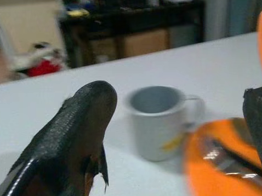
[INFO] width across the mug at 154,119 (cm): 10.1
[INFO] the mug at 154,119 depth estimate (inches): 11.1
